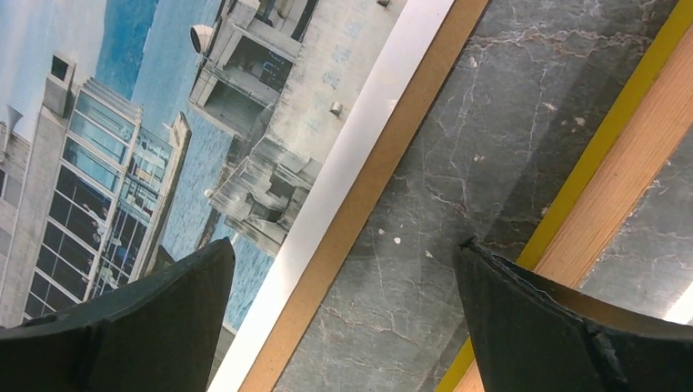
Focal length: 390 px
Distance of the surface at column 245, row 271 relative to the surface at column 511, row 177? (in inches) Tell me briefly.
The distance is about 4.7 inches.

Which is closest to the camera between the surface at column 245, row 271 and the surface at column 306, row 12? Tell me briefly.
The surface at column 306, row 12, I think.

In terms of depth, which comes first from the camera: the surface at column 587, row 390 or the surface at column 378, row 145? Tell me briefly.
The surface at column 587, row 390 is in front.

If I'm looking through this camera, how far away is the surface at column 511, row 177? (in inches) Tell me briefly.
Somewhere near 5.5 inches.

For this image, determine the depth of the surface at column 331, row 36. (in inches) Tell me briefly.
Looks like 5.8 inches.

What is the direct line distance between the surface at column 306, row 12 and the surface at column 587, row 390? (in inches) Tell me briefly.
About 5.6 inches, straight-line.

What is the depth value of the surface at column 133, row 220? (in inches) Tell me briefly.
The camera is 7.6 inches from the surface at column 133, row 220.

